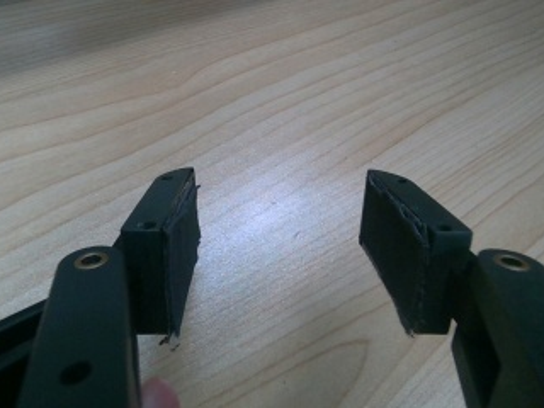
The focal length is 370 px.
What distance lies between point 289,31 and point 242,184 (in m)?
0.10

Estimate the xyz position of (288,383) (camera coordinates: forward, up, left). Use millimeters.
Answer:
(110, -53, -5)

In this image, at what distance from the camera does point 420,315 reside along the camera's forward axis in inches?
3.18

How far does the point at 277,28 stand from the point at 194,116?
0.239 ft

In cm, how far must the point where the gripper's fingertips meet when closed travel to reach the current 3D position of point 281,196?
3.3

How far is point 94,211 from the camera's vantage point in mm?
122

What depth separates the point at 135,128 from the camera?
140mm

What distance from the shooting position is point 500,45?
220 millimetres

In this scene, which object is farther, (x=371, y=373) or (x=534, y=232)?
(x=534, y=232)

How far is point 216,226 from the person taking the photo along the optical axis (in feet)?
0.42

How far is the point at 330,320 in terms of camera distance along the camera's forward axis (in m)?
0.12

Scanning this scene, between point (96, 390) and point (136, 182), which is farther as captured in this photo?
point (136, 182)

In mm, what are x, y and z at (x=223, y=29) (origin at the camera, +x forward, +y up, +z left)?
(176, 84, 23)

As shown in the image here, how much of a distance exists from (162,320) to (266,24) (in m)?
0.16

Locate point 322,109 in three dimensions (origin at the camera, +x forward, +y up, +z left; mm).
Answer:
(166, 42, -22)

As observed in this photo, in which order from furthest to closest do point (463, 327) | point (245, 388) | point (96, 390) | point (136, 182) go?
point (136, 182), point (245, 388), point (463, 327), point (96, 390)

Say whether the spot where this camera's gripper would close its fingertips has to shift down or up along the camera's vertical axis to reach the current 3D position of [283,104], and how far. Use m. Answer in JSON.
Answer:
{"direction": "up", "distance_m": 0.039}

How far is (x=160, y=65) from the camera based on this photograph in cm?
15.7

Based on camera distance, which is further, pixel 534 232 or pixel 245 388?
pixel 534 232

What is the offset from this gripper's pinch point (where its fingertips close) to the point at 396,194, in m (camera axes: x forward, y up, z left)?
(-0.018, -0.002, -0.030)

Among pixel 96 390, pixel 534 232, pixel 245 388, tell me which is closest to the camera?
pixel 96 390

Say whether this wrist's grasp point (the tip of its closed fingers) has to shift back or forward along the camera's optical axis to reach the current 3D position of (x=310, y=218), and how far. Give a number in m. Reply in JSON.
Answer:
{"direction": "forward", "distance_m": 0.031}

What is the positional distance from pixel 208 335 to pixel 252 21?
5.92 inches

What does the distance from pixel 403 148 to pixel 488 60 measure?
96 mm

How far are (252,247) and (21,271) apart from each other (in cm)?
7.2

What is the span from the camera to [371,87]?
179mm

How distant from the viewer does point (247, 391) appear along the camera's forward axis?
0.11m
